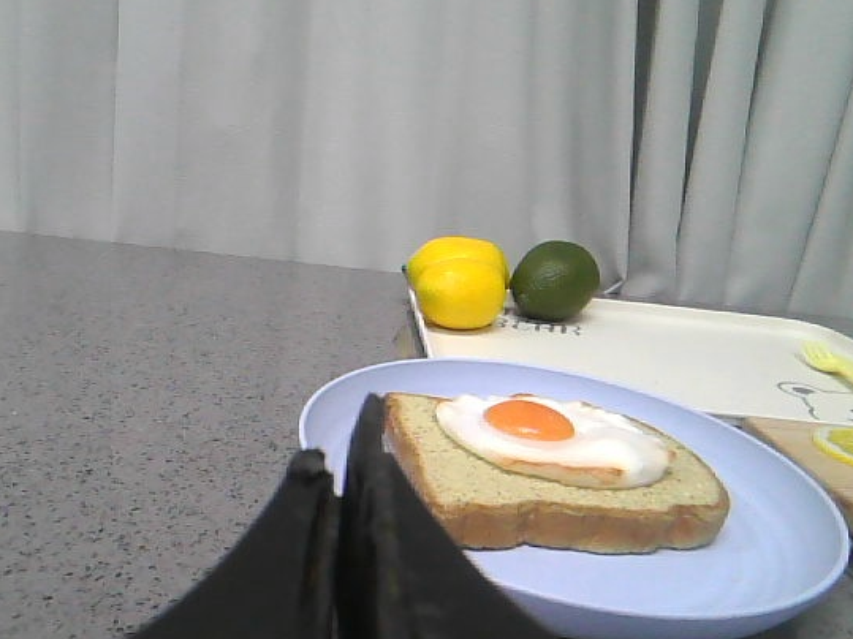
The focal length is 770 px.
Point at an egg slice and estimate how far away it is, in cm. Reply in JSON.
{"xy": [575, 443], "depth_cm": 33.6}
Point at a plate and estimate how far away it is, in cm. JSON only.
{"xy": [774, 559], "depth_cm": 31.4}
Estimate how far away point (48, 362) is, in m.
0.457
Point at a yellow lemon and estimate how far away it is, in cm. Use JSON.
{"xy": [443, 247], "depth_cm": 64.6}
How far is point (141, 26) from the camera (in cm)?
71.1
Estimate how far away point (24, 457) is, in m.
0.347
